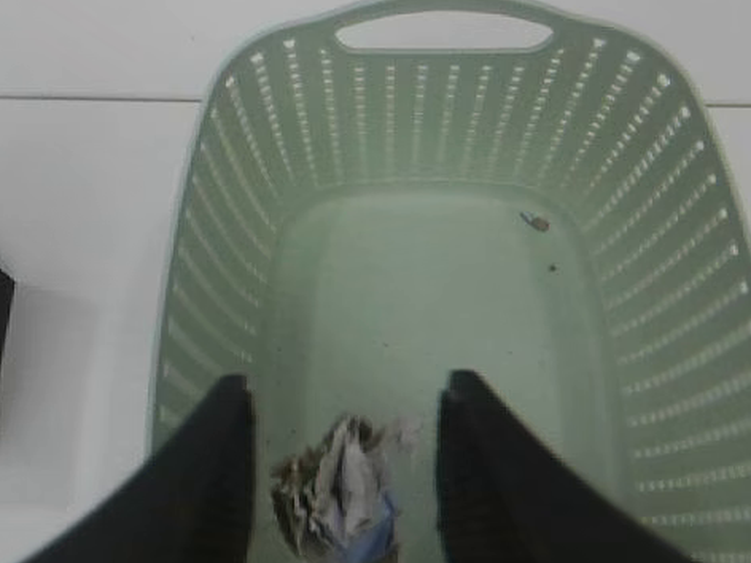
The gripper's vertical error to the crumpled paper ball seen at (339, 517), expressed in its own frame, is 4.6 inches down.
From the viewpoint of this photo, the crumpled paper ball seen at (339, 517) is 10.1 inches away.
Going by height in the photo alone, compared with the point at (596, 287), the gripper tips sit lower.
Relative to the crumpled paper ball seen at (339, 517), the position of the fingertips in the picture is higher.
